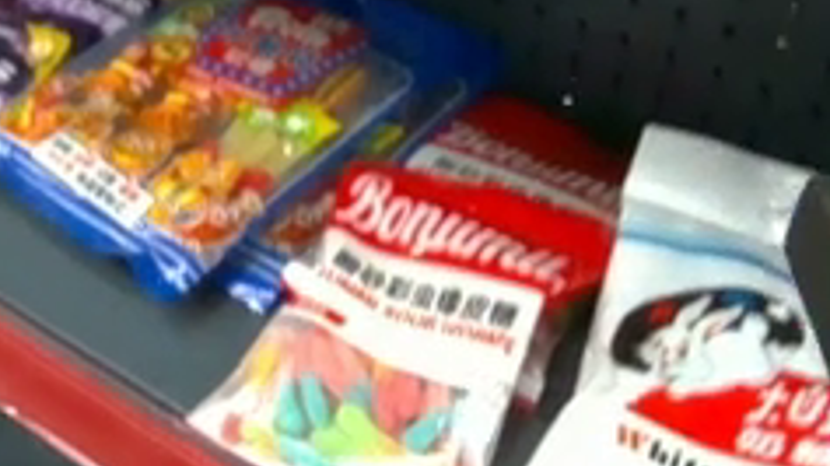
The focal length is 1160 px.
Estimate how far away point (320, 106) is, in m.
0.590
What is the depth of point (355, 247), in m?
0.509
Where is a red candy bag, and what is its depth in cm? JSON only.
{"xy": [355, 404], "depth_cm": 47.2}
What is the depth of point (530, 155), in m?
0.597
